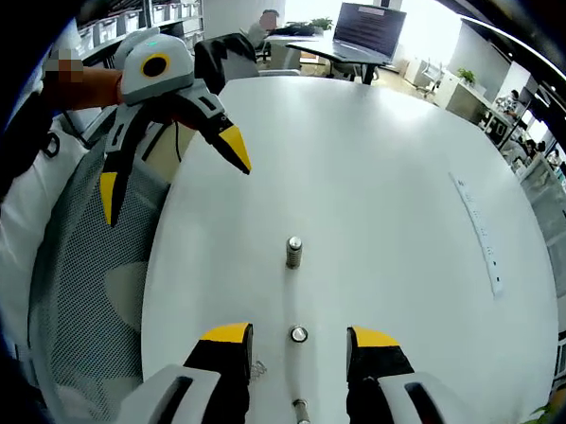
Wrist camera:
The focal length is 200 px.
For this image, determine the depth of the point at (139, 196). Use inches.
That's 10.2 in.

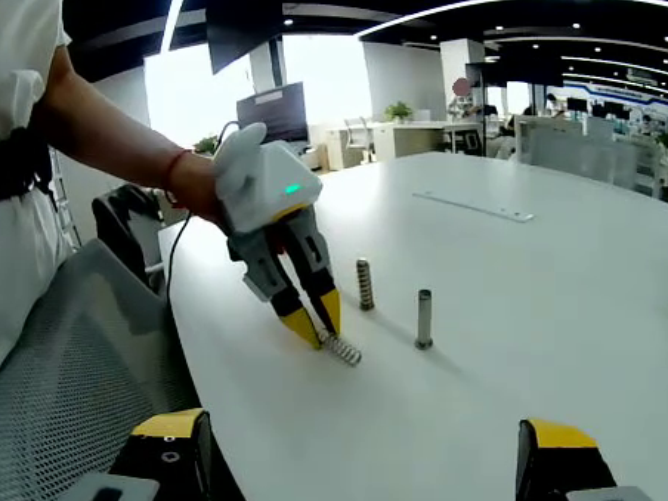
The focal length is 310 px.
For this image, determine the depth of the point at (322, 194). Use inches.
That's 32.7 in.

